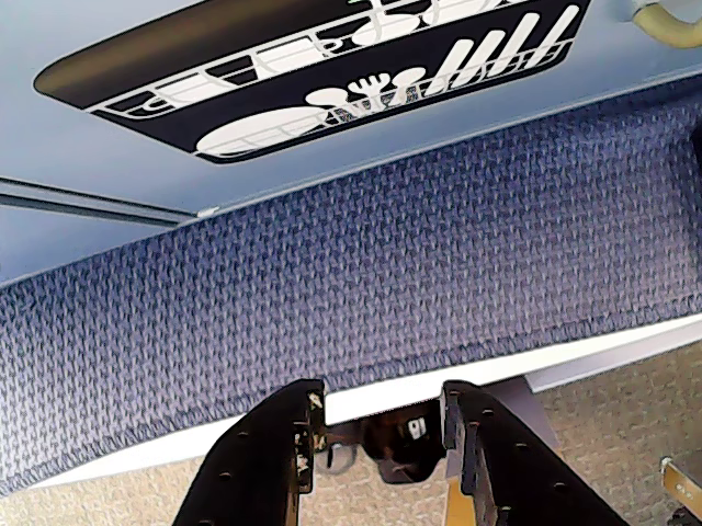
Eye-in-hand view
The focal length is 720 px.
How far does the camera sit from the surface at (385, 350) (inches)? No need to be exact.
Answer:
Approximately 12 inches.
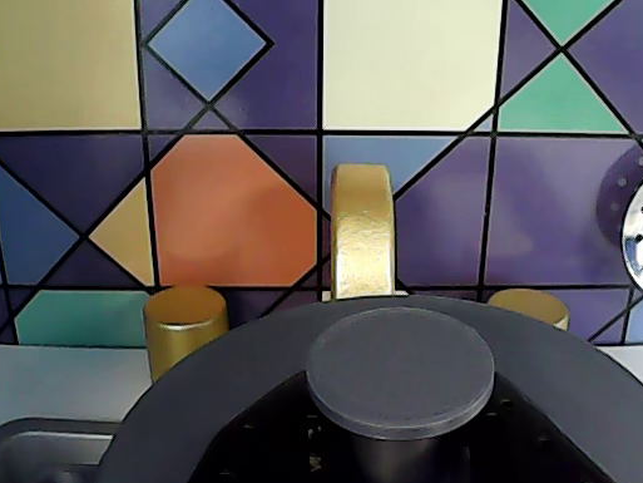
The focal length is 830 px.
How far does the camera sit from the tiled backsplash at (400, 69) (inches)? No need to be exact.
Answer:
Approximately 10 inches.
